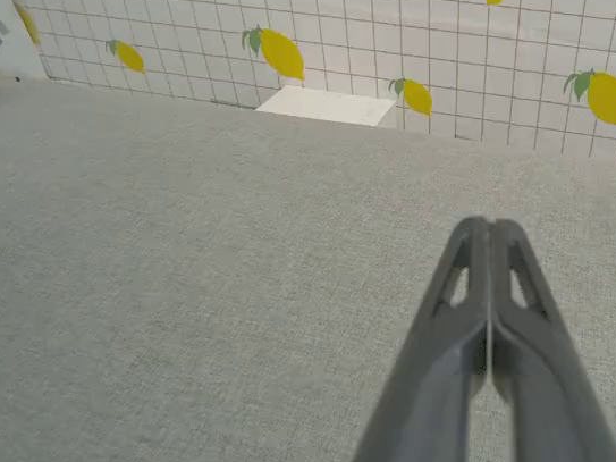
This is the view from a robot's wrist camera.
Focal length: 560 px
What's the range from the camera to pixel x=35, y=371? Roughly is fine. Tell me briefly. From the viewpoint of this photo, pixel x=35, y=371 is 30 cm away.
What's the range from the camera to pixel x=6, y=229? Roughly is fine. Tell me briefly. From the viewpoint of this photo, pixel x=6, y=229 is 40 cm away.
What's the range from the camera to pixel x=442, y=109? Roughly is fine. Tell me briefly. From the viewpoint of this photo, pixel x=442, y=109 is 97 cm away.
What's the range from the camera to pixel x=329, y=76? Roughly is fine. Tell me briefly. From the viewpoint of this photo, pixel x=329, y=76 is 104 cm away.
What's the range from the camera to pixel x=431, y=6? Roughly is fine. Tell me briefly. From the viewpoint of this photo, pixel x=431, y=6 is 86 cm away.
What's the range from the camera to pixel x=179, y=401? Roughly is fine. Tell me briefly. From the viewpoint of this photo, pixel x=179, y=401 is 28 cm away.
